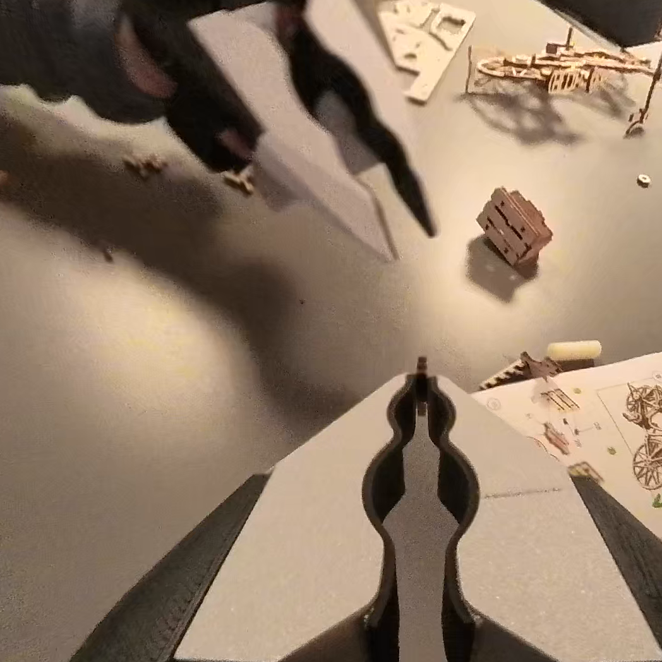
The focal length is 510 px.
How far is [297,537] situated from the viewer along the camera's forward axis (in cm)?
8.0

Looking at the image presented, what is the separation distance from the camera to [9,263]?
27.4cm

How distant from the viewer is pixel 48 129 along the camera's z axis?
0.34m

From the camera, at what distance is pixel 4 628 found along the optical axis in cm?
16.7

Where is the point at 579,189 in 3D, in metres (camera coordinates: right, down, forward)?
(0.176, -0.094, 0.349)

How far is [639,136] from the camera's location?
1.327 feet

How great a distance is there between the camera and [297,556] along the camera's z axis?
0.08 meters

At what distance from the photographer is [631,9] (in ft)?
1.88

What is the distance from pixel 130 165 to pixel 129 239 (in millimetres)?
59

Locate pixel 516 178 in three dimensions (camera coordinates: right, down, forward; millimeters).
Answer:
(131, -99, 353)

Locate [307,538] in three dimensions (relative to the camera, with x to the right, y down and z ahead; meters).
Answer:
(-0.003, 0.034, 0.080)

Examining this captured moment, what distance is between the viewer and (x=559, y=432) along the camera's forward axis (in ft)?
0.68

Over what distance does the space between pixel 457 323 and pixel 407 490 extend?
3.93 inches

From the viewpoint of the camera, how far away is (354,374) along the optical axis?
238 mm
